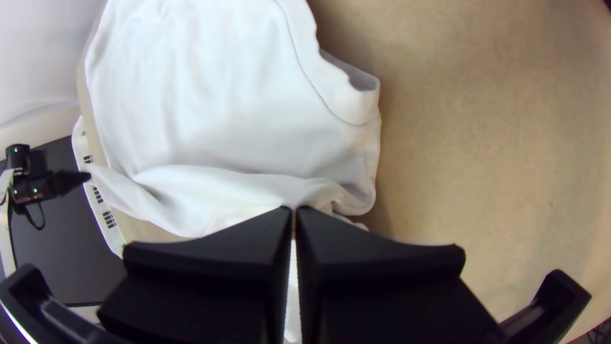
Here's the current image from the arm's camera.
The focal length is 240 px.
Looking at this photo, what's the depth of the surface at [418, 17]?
0.12m
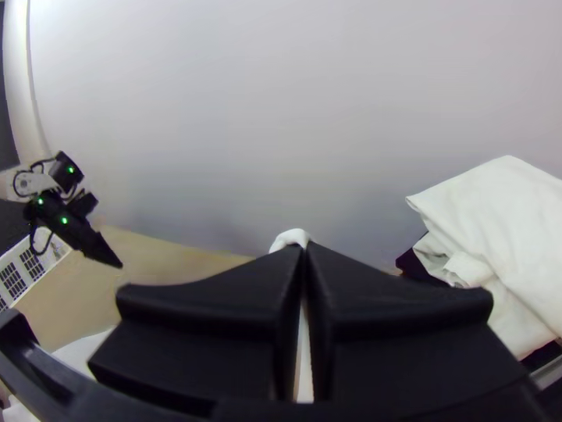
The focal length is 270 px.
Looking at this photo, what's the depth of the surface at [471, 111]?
0.34m
